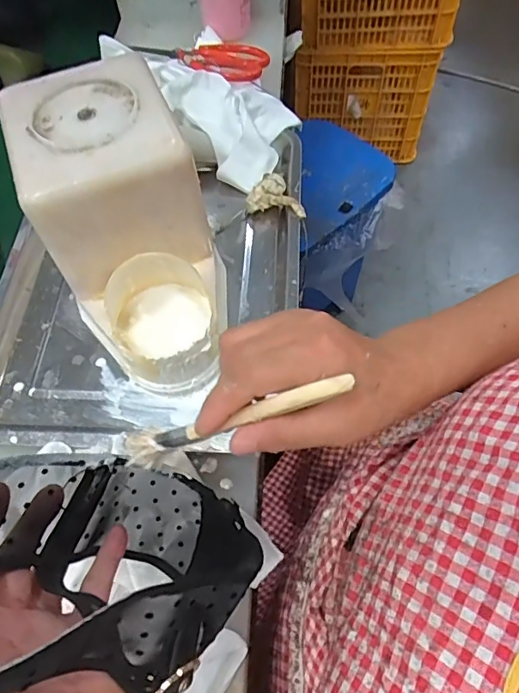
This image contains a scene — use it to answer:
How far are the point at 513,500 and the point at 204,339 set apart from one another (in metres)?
0.252

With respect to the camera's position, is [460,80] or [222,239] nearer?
[222,239]

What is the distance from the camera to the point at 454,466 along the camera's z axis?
0.859ft

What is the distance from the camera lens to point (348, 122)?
5.607 ft

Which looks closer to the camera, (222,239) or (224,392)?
(224,392)

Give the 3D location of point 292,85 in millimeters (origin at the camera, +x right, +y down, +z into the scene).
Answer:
(104, -823, 1605)

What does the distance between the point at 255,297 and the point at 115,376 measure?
153mm

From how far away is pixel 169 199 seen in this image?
0.398 meters

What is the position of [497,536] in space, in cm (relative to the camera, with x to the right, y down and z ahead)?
(10.5, 8.4, 22.3)

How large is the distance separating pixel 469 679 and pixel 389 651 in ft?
0.124

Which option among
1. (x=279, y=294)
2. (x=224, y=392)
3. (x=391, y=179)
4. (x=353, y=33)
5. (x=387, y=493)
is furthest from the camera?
(x=353, y=33)

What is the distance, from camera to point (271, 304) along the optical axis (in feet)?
1.624

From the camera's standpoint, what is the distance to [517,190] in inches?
64.83

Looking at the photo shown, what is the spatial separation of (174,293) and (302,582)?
25.8 cm

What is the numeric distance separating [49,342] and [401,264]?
4.102 feet

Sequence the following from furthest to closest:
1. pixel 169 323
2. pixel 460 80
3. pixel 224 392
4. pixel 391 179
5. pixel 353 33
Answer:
pixel 460 80
pixel 353 33
pixel 391 179
pixel 169 323
pixel 224 392

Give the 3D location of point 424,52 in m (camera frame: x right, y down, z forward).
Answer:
(0.469, -0.832, 1.443)

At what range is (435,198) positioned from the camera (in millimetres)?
1632

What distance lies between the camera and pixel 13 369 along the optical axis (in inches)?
18.75

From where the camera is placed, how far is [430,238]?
160.4 cm

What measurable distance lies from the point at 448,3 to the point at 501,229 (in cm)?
66.3

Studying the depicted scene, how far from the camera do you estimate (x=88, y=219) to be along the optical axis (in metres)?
0.385

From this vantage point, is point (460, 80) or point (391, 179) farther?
point (460, 80)
